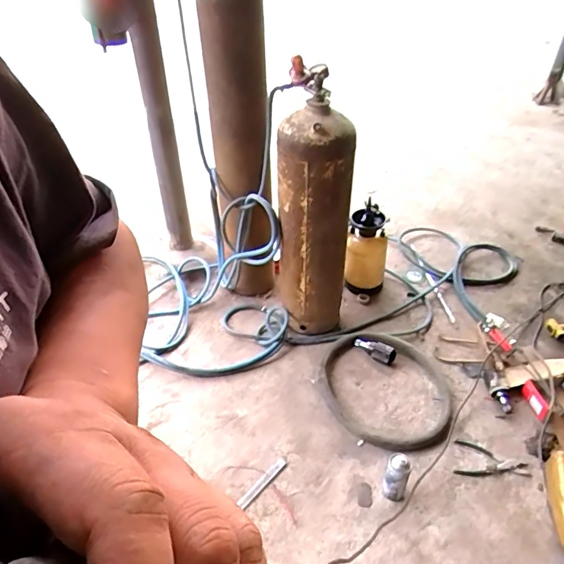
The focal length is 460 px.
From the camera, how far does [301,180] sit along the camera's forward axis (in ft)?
4.692

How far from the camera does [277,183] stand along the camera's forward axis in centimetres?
153.1

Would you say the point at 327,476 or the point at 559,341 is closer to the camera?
the point at 327,476

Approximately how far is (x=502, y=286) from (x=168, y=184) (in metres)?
1.653

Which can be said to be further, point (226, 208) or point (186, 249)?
point (186, 249)

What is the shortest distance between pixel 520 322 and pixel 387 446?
37.61 inches

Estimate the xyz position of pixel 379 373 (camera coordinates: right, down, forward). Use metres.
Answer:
(0.378, 0.353, 1.763)

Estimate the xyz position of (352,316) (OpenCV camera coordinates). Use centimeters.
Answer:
(31.1, 15.3, 202.6)

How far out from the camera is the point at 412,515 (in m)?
1.367

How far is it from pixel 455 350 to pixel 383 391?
381mm

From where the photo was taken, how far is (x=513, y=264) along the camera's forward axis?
91.14 inches

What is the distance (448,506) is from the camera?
4.573ft

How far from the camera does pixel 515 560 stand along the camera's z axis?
4.201ft

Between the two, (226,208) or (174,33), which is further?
(226,208)

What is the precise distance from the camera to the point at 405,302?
6.623 feet

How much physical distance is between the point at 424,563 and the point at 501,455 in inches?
18.16

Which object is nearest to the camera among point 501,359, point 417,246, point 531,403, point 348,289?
point 531,403

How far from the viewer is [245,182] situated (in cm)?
166.8

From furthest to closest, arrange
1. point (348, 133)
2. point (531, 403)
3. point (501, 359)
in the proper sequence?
point (501, 359) > point (531, 403) > point (348, 133)

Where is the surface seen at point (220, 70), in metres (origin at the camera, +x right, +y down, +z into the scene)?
(-0.193, -0.660, 1.430)

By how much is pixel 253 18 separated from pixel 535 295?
1758 mm

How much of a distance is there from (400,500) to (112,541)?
1452 millimetres

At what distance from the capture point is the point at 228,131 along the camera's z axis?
1577 millimetres
